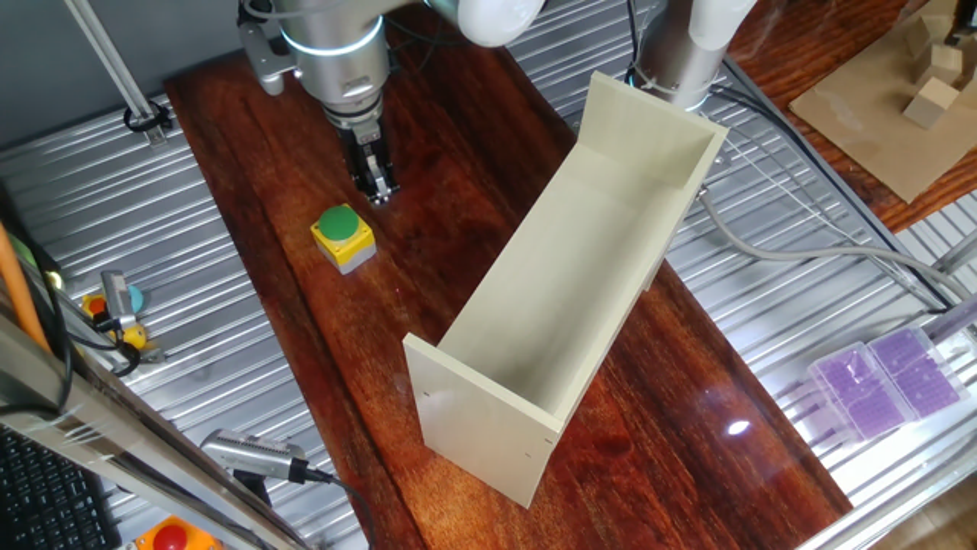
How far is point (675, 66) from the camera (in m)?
0.996
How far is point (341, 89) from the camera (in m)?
0.720
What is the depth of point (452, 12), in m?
0.628
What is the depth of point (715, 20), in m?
0.905
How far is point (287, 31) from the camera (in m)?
0.669
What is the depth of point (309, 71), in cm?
70.4
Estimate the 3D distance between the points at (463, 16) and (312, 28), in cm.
14.4
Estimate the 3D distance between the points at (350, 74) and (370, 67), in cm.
2.3
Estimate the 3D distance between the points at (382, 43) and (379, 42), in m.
0.005
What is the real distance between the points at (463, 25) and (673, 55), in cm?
46.0
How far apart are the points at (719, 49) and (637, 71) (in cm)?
12.7
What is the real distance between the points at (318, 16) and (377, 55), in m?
0.091
